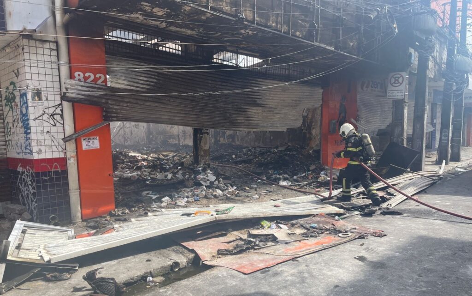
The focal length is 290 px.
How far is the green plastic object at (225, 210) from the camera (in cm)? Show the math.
Endpoints: (214, 212), (234, 207)
Real span: about 38.4 cm
Span in pixels = sqrt((234 - 214)^2 + (212 - 207)^2) = 21 px
Distance = focal length * real span / span in pixels = 290 * 38.4 / 21 = 530.3 cm
